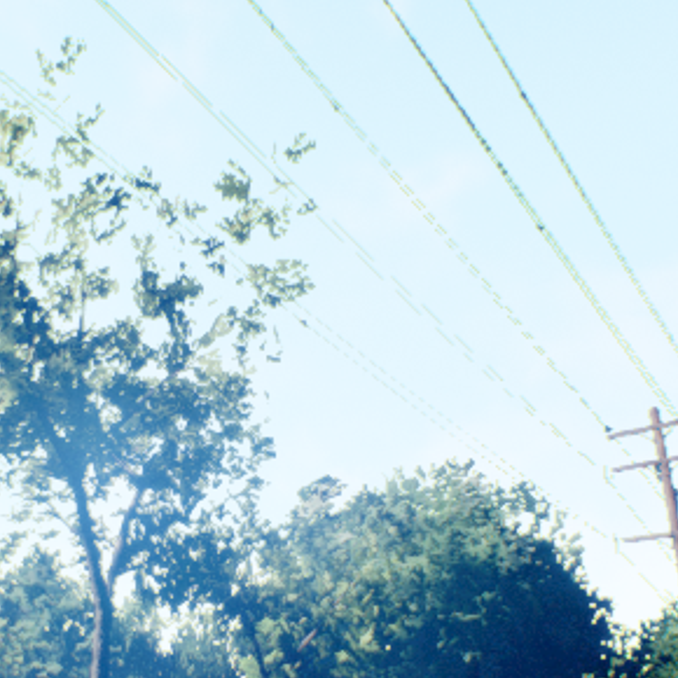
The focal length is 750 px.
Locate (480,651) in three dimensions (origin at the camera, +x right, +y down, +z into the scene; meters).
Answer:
(12.22, 28.17, 66.50)

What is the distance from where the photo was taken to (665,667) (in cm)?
6511

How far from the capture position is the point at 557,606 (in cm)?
7115

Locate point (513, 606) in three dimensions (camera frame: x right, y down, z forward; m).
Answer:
(15.63, 25.35, 70.59)

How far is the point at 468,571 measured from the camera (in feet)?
217

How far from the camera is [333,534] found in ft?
252

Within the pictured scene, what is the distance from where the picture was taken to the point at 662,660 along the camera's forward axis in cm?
7043

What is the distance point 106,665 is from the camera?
21398 mm

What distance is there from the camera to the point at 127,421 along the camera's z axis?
24.4 m

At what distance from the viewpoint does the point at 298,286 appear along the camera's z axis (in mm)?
22610

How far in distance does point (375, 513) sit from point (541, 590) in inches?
635

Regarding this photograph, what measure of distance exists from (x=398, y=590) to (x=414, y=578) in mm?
1779

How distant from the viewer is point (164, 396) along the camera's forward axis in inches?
887

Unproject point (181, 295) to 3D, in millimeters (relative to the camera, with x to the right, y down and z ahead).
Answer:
(-4737, -1123, 21917)
